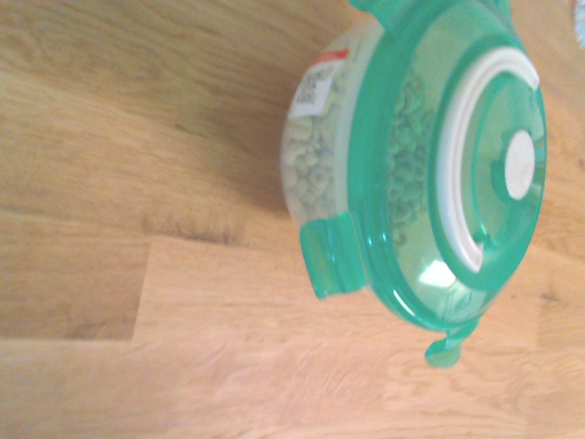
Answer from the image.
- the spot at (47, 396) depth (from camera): 22.2 cm
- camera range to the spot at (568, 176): 60.6 cm
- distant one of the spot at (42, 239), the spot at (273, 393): The spot at (273, 393)
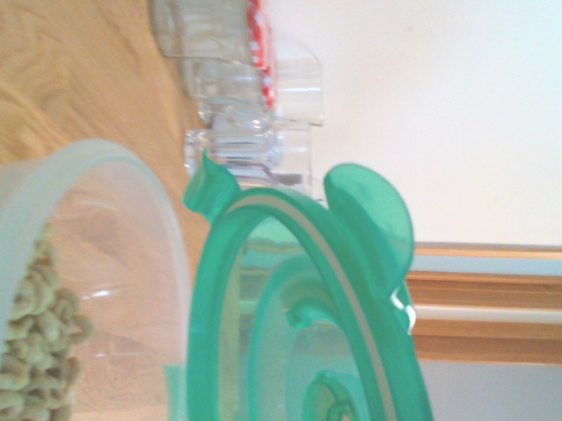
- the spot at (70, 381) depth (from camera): 20.1 cm
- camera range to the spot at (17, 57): 26.7 cm
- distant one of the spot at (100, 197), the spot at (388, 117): The spot at (388, 117)
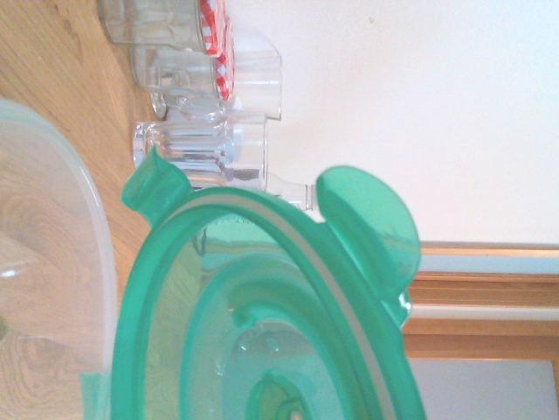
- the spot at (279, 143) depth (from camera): 79.7 cm
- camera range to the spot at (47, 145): 35.6 cm
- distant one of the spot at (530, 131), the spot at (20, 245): The spot at (530, 131)
